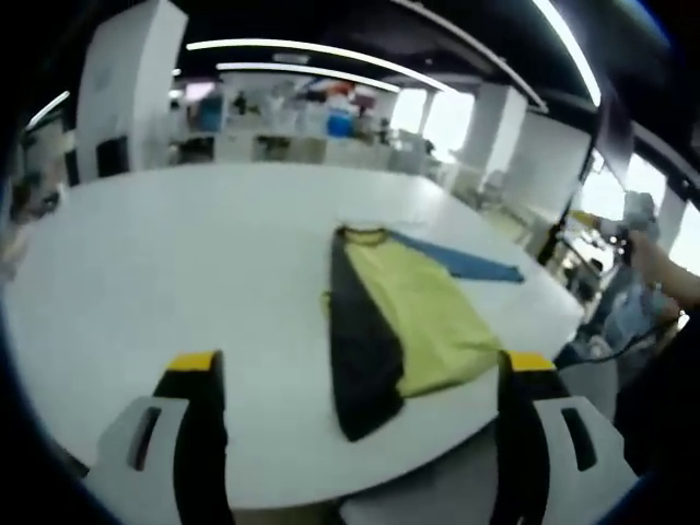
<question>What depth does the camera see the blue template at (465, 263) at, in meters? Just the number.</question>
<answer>0.59</answer>
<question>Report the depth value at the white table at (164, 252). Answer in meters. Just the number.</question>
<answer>0.37</answer>
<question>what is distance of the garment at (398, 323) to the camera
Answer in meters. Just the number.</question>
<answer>0.37</answer>
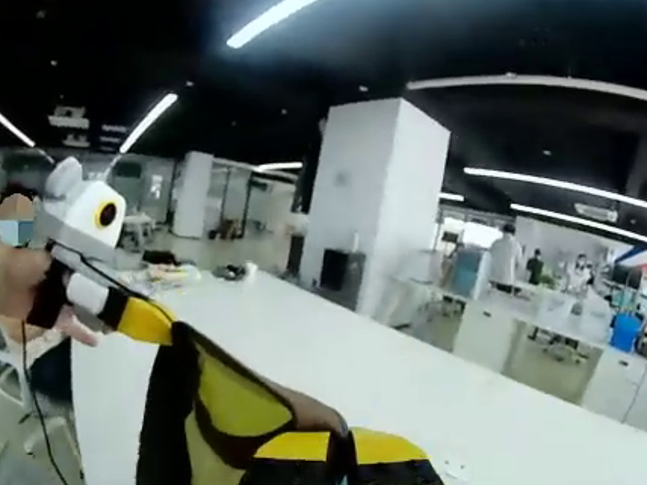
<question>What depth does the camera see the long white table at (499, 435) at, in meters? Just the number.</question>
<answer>0.57</answer>
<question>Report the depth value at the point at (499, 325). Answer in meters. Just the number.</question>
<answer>2.08</answer>
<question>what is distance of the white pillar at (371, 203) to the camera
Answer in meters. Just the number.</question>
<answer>3.05</answer>
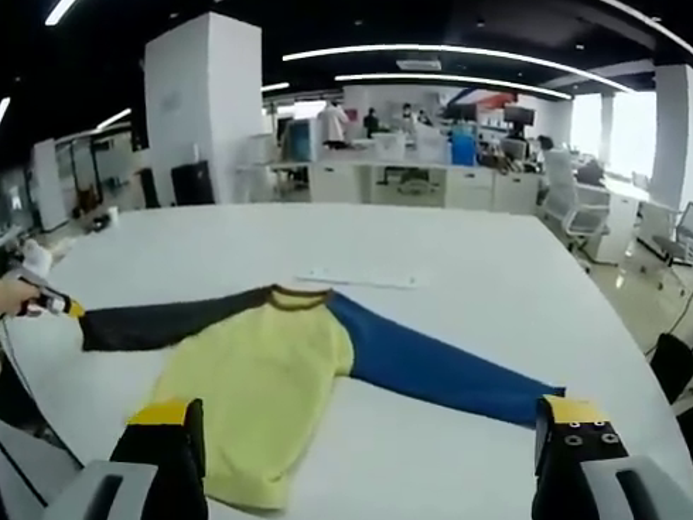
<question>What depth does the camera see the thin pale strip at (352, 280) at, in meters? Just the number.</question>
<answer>0.66</answer>
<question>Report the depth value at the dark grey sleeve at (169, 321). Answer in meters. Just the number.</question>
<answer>0.53</answer>
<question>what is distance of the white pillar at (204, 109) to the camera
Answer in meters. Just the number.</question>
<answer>2.45</answer>
